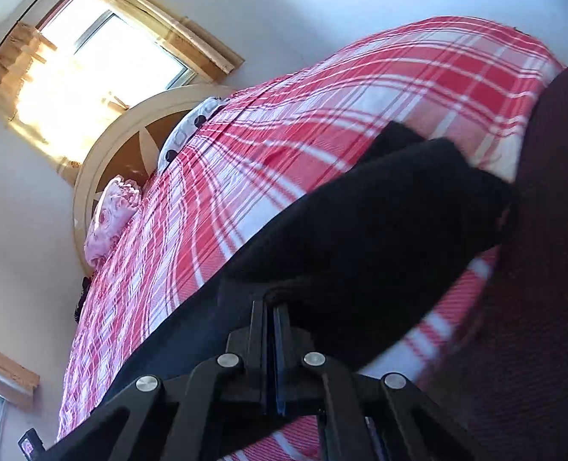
Work out how far the surface at x=49, y=197 is from the camera's viewpoint. Its depth is about 1.442 m.
In three-dimensional space, how far apart are the surface at x=464, y=352 and the surface at x=399, y=74? Estimated: 0.262 m.
What's the z-distance of the surface at x=144, y=211 from the camera? Around 1.061 m.
Please verify whether the lens is less than 0.09 m from the surface at x=469, y=213. (yes/no) No.
What's the distance from my viewpoint to the surface at x=399, y=74? It's 0.225 m away.
How long would a straight line from the surface at x=469, y=213 to the surface at x=152, y=175 be? About 1.976 m.
Estimate how far from the lens the surface at x=464, y=352 is. It's 0.109 m away.
What's the 3D distance the surface at x=192, y=192 to the surface at x=144, y=211? The distance is about 0.574 m.
